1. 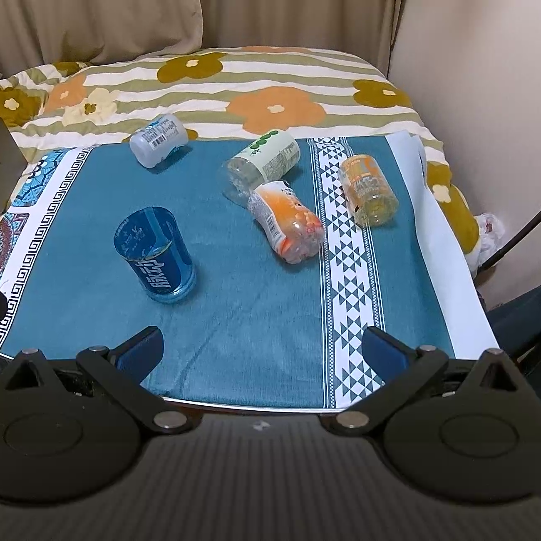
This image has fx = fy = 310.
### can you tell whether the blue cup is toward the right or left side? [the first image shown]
Left

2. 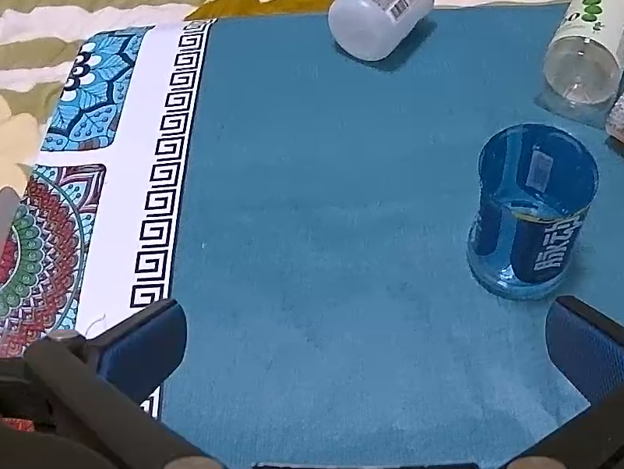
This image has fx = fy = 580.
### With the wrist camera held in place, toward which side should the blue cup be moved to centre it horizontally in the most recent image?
Left

